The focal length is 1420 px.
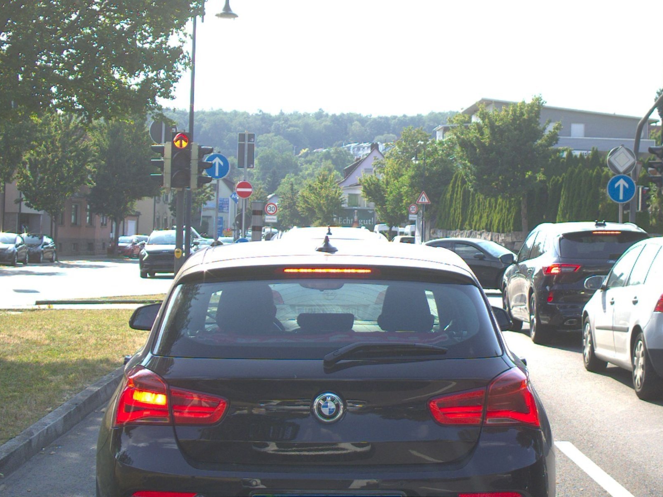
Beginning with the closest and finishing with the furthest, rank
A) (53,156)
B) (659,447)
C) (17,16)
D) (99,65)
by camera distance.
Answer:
(659,447) < (17,16) < (99,65) < (53,156)

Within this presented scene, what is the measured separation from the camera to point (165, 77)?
1715 cm

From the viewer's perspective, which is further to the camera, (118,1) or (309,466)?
(118,1)

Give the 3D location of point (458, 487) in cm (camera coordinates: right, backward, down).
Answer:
(43, -484, 81)

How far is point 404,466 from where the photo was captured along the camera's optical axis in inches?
193

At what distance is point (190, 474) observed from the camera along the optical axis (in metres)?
4.93

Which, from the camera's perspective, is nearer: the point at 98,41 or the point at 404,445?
the point at 404,445

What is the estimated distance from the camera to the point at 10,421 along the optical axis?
1006 cm

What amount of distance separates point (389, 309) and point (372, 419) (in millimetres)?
465

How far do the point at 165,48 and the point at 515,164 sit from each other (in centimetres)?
4552

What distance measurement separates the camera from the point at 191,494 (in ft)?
15.7

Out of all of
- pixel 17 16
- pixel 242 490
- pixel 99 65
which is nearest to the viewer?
pixel 242 490

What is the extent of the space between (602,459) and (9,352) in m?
8.31

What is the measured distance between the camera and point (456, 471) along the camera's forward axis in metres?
4.87

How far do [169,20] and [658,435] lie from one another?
31.5 feet

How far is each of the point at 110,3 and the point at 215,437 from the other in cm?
1242

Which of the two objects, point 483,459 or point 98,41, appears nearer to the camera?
point 483,459

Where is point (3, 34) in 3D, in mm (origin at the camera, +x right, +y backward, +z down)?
(-3558, -15364, -2302)

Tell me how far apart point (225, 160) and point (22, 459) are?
80.2 ft

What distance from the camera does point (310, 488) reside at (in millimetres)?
4800

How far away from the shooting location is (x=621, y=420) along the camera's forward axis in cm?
1136

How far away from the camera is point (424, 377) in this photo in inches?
195

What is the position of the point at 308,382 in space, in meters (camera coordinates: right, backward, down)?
(-0.08, -4.93, 0.46)
